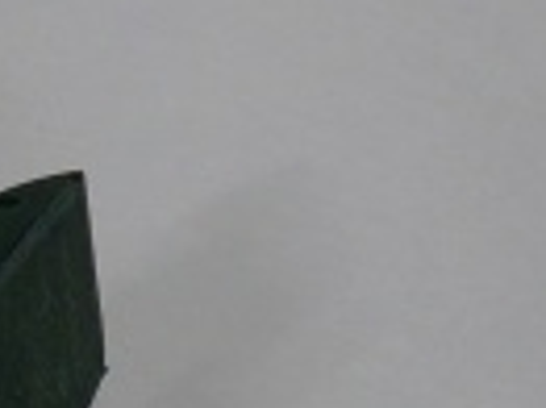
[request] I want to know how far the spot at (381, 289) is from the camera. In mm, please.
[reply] roughly 185 mm
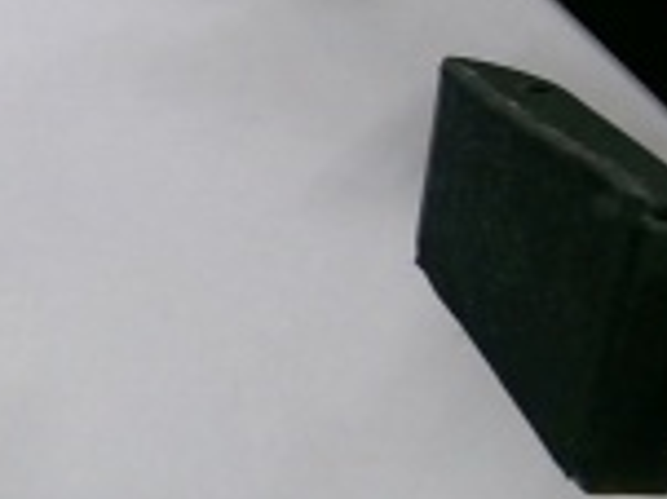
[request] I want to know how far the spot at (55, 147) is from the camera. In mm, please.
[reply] roughly 242 mm
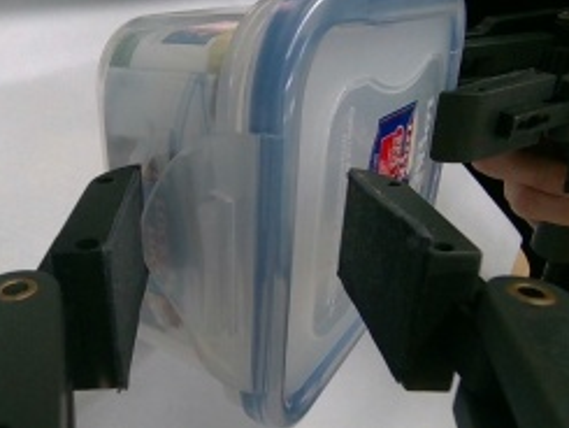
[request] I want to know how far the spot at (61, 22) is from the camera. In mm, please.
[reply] roughly 226 mm
